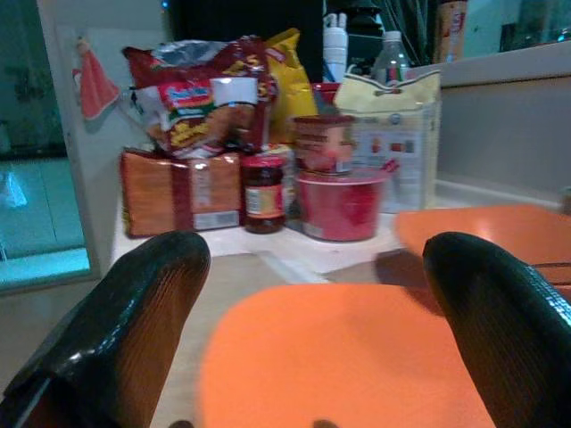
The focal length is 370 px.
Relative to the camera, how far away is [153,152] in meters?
0.50

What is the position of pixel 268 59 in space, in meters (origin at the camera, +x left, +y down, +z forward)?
(0.030, -0.229, 0.539)

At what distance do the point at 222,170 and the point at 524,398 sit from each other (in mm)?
479

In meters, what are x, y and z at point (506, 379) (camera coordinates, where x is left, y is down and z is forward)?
(-0.042, 0.032, 0.069)

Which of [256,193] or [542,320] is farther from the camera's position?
[256,193]

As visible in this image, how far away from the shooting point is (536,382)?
0.202 feet

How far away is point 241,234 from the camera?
51.4 cm

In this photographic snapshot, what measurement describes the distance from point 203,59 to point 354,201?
0.30 meters

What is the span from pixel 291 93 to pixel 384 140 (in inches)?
6.21

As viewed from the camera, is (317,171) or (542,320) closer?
(542,320)

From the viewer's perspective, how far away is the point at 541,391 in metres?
0.06

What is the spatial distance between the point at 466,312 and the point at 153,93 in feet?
1.60

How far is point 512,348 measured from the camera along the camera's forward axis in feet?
0.22

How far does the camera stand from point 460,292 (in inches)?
3.31

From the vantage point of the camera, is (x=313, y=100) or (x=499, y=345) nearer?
(x=499, y=345)

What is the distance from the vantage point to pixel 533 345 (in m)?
0.06

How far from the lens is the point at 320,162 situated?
0.50 meters
